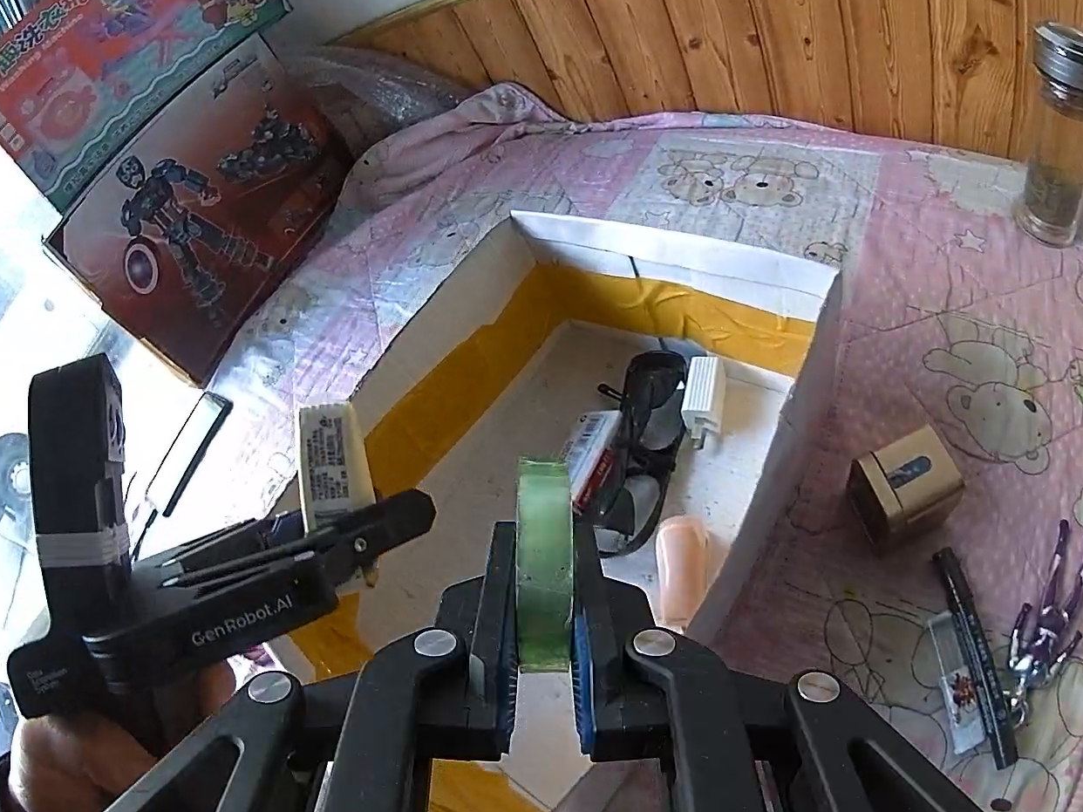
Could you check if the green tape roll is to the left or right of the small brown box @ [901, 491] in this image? Left.
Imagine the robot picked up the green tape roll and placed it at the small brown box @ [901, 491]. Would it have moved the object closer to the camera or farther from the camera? Farther.
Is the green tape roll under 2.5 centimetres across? Yes.
